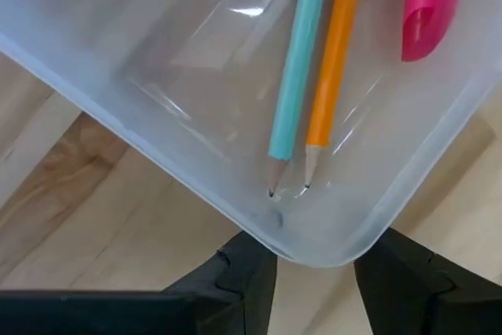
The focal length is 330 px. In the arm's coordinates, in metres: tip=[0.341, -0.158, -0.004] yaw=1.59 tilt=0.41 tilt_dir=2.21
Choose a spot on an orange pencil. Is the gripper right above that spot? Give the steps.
Orange pencil: pixel (322, 141)
Spot straight below the gripper: (308, 221)
Gap right in the picture ≈ 0.003 m
Gap up in the picture ≈ 0.029 m
Picture right, in the arm's axes = (cos(yaw), sin(yaw)) = (cos(1.59), sin(1.59)) = (-0.019, 1.000)
Picture up, in the arm's axes = (-sin(yaw), cos(yaw)) = (-1.000, -0.019)
Move = gap right × picture right + gap up × picture up = 0.003 × (-0.019, 1.000) + 0.029 × (-1.000, -0.019) = (-0.029, 0.002) m
Goal = tip + move = (0.341, -0.158) + (-0.029, 0.002) = (0.312, -0.156) m
Distance to move = √((-0.029)² + 0.002²) = 0.029 m
Lined up (within 0.02 m)? 0.029 ≥ 0.02, so no
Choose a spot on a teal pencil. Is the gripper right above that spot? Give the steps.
Teal pencil: pixel (288, 91)
Spot straight below the gripper: (308, 221)
Gap right in the picture ≈ -0.009 m
Gap up in the picture ≈ 0.044 m
Picture right, in the arm's axes = (cos(yaw), sin(yaw)) = (cos(1.59), sin(1.59)) = (-0.019, 1.000)
Picture up, in the arm's axes = (-sin(yaw), cos(yaw)) = (-1.000, -0.019)
Move = gap right × picture right + gap up × picture up = -0.009 × (-0.019, 1.000) + 0.044 × (-1.000, -0.019) = (-0.044, -0.010) m
Goal = tip + move = (0.341, -0.158) + (-0.044, -0.010) = (0.297, -0.168) m
Distance to move = √((-0.044)² + (-0.010)²) = 0.045 m
Lined up (within 0.02 m)? 0.045 ≥ 0.02, so no
